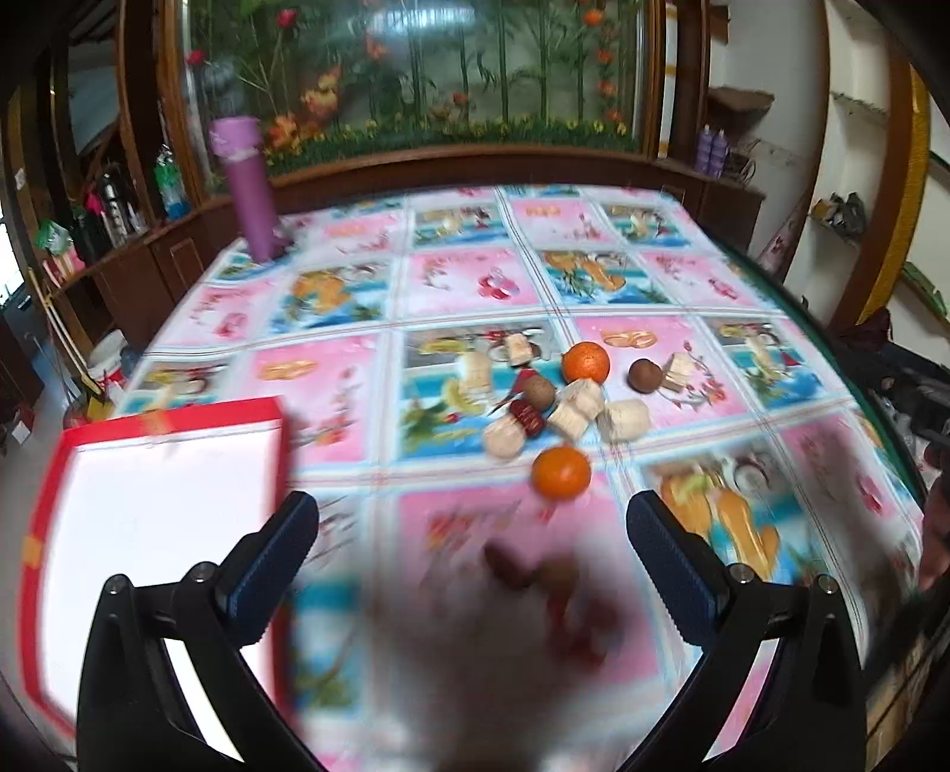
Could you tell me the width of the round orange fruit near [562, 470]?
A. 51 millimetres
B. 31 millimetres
B
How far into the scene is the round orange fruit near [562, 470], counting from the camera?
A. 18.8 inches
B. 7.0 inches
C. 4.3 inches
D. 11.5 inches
B
